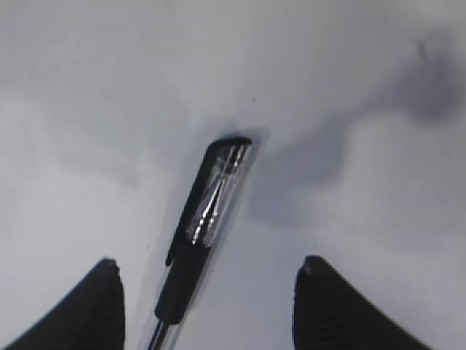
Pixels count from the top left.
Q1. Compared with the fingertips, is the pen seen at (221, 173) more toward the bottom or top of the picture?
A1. top

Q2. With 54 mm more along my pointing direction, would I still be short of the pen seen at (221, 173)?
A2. no

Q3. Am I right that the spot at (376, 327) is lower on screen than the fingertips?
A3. yes

